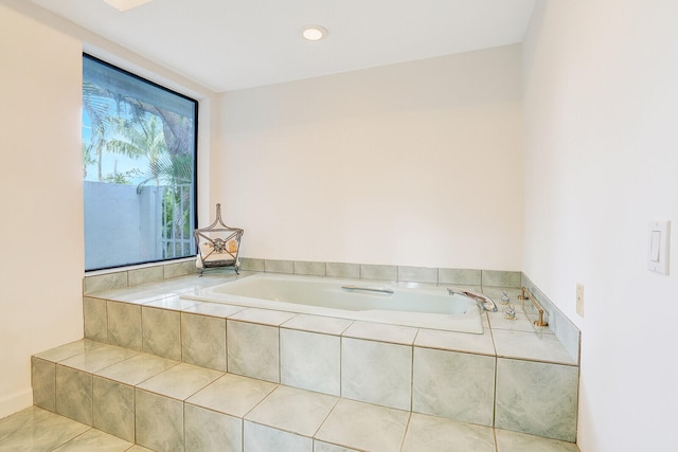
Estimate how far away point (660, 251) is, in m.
0.65
